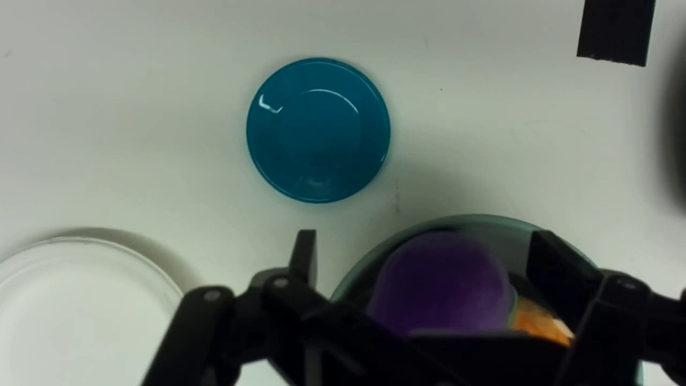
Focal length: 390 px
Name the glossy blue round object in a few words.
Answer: A small blue plate
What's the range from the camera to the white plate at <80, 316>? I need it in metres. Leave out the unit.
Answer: 0.28
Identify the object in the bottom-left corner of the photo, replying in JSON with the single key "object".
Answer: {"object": "white plate"}
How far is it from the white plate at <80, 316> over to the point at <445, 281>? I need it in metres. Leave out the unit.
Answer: 0.26
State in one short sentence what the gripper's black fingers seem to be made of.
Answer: The gripper's fingers seem to be made of black plastic.
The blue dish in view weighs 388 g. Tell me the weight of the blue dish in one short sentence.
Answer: The blue dish weighs 388 g.
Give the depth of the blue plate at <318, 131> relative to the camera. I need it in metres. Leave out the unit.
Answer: 0.28
